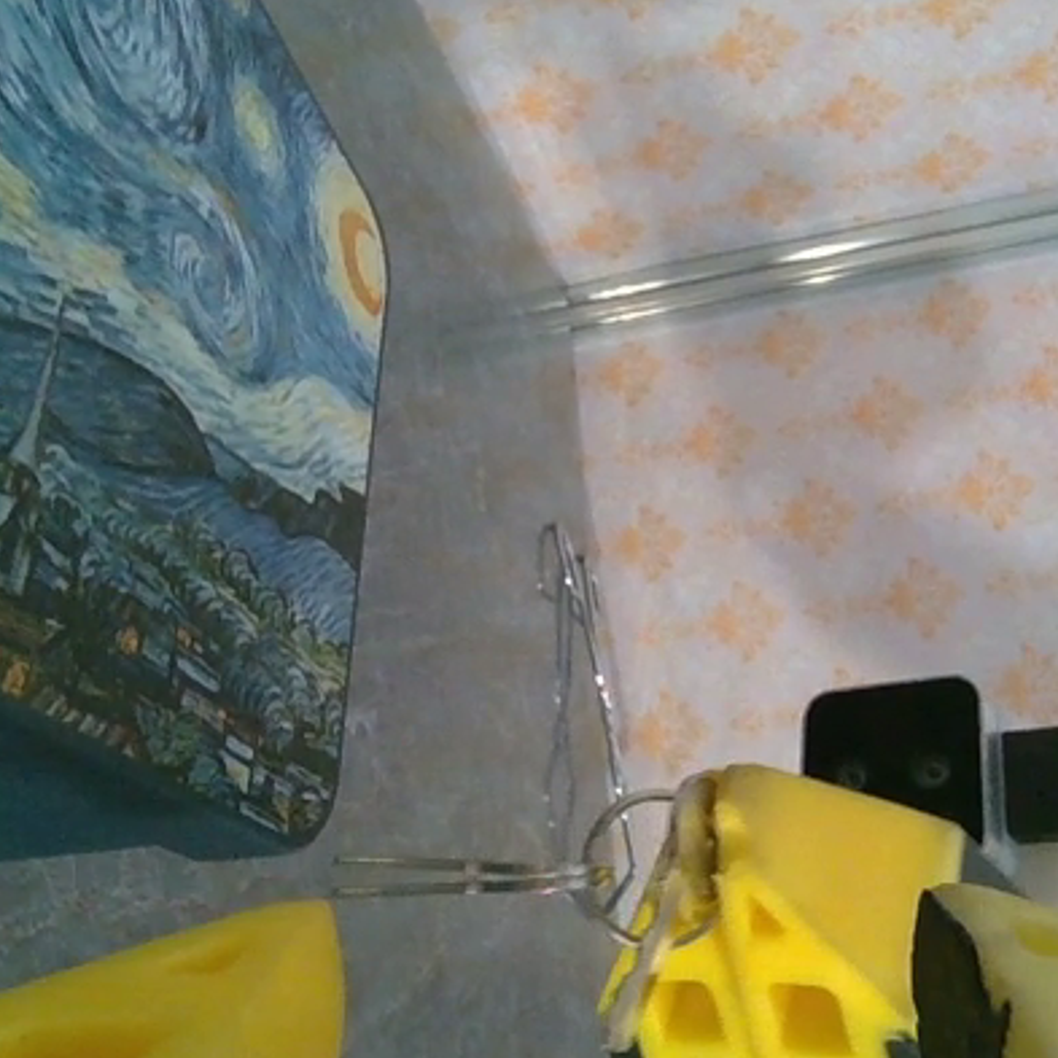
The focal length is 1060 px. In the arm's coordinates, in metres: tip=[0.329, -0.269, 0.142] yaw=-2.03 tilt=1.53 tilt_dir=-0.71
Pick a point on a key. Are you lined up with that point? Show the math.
Key: at (663, 943)
Going straight down, the gripper lands at: (76, 1002)
Error right in the picture ≈ 0.043 m
Error up in the picture ≈ 0.025 m
Picture right, in the arm's axes = (cos(yaw), sin(yaw)) = (cos(-2.03), sin(-2.03)) = (-0.443, -0.896)
Picture up, in the arm's axes = (-sin(yaw), cos(yaw)) = (0.896, -0.443)
Move = error right · picture right + error up · picture up = 0.043 · (-0.443, -0.896) + 0.025 · (0.896, -0.443) = (0.003, -0.050) m
New position = tip + move = (0.329, -0.269) + (0.003, -0.050) = (0.332, -0.319) m
Length of the move = √(0.003² + (-0.050)²) = 0.050 m
Lined up (within 0.02 m)? 0.050 ≥ 0.02, so no
